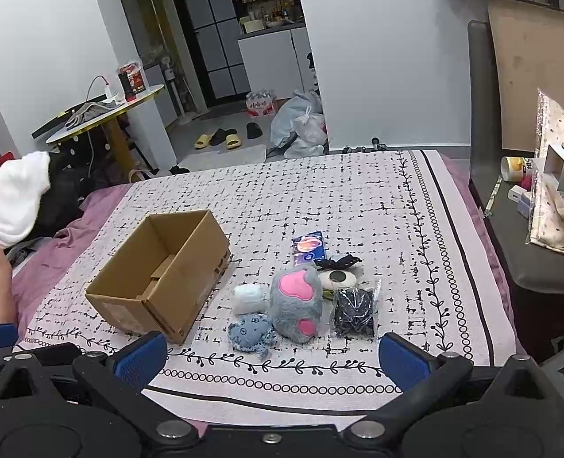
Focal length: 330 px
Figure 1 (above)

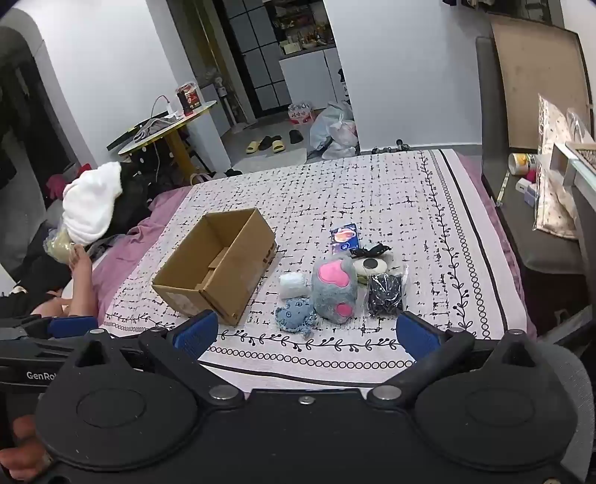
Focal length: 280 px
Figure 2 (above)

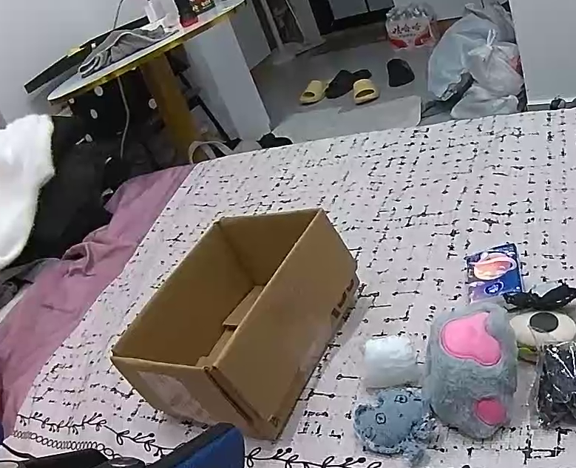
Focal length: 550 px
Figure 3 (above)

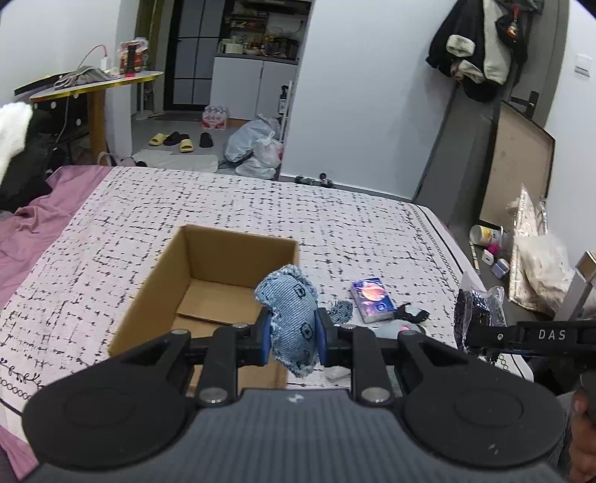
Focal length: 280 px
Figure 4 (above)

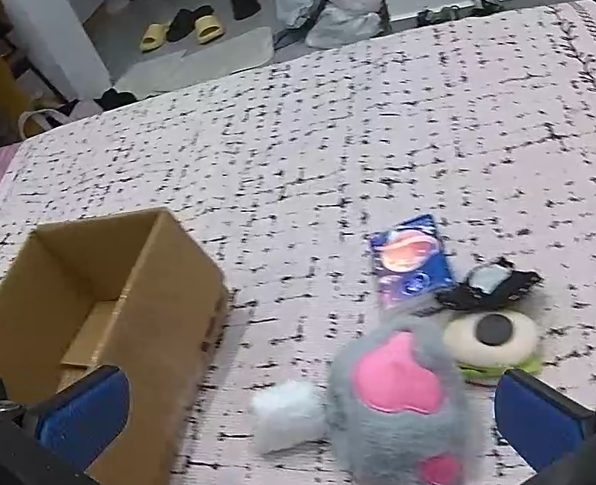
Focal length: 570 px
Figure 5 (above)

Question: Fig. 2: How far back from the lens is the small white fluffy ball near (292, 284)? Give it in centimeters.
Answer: 45.2 cm.

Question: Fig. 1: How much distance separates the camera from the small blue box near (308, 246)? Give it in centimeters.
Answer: 56.2 cm.

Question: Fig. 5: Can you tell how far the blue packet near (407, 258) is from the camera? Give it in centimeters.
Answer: 40.4 cm.

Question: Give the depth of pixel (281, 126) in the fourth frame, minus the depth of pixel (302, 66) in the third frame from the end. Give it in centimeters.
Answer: -149.9 cm.

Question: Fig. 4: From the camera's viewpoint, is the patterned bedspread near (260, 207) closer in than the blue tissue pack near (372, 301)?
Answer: No.

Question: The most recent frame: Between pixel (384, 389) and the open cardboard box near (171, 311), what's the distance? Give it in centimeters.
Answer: 15.7 cm.

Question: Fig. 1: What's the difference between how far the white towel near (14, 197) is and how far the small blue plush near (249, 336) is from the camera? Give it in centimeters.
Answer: 40.4 cm.

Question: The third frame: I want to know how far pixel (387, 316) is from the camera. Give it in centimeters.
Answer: 54.0 cm.

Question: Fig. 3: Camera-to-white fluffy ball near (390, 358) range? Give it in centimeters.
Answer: 44.1 cm.

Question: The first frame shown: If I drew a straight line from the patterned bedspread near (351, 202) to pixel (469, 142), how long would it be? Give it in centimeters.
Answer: 138.7 cm.

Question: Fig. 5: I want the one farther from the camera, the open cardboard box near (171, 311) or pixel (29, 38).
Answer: Pixel (29, 38).

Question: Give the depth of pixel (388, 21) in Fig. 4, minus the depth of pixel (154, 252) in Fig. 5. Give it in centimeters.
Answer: 71.7 cm.

